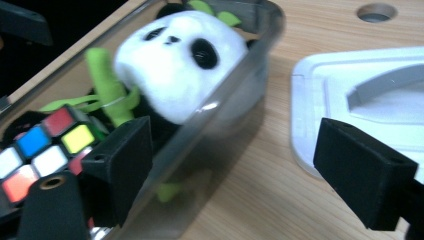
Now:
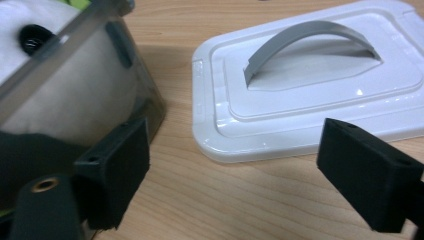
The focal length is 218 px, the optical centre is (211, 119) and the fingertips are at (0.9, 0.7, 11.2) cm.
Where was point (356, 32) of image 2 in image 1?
out of view
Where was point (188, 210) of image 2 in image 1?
[282, 211]
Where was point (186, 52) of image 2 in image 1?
[284, 63]
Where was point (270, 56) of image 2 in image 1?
[385, 90]
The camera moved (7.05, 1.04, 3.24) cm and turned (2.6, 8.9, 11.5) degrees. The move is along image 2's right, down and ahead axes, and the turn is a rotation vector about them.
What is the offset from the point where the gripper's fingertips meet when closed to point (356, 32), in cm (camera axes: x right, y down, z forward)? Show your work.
Match in image 1: out of view, so can't triangulate
Depth by eye ≈ 20.0 cm
Right of the camera ≈ 13.4 cm
Down from the camera ≈ -8.1 cm
From the fingertips = (right, down, depth) - fingertips = (13.4, -8.1, 20.0) - (0.9, 0.7, 11.2) = (12.5, -8.8, 8.8) cm
Is that point where the fingertips would close? no
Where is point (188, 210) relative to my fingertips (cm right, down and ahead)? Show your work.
Match in image 1: (282, 211)
Lens distortion: small
With the camera's turn undone = (282, 211) rotated by (-2.6, -8.9, -11.5) degrees = (264, 206)
Disparity in x = 264 - 188 = 76 px
Pixels from centre = 264 - 211 = 53 px
Depth = (focal length × move right - pixels from centre × move ahead) / disparity = (218 × 7.05 - 53 × 3.24) / 76 = (1536.9 - 171.72) / 76 = 1365.18 / 76 = 18.0 cm
Right of the camera = (x - centre x) × depth / focal length = (188 - 211) × 18.0 / 218 = -1.9 cm
Down from the camera = (y - centre y) × depth / focal length = (210 - 119) × 18.0 / 218 = 7.5 cm
From the fingertips = (right, down, depth) - fingertips = (-1.9, 7.5, 18.0) - (0.9, 0.7, 11.2) = (-2.8, 6.8, 6.8) cm
Is that point where the fingertips would close? no
